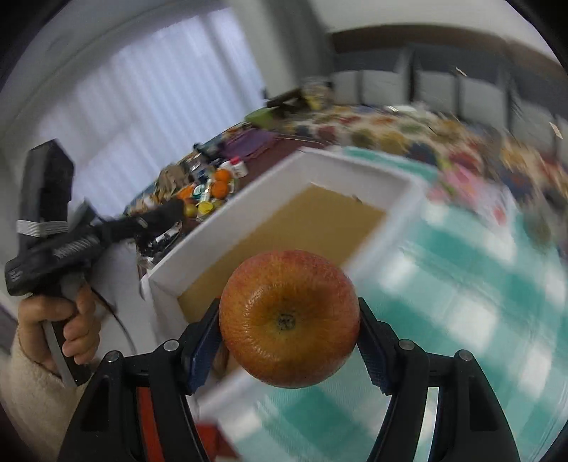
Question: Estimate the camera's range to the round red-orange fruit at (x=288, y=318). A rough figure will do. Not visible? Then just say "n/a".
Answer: The camera is separated from the round red-orange fruit at (x=288, y=318) by 8 centimetres.

